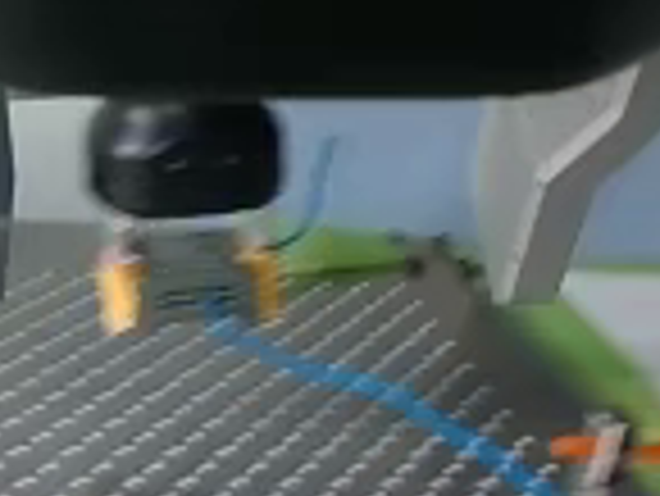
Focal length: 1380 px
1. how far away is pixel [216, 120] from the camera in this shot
47.3 cm
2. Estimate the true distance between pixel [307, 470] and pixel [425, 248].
24.1 cm
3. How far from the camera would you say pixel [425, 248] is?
75.0 cm
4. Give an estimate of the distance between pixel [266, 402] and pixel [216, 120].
14.7 cm
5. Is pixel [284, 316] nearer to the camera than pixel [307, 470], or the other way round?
Pixel [307, 470]
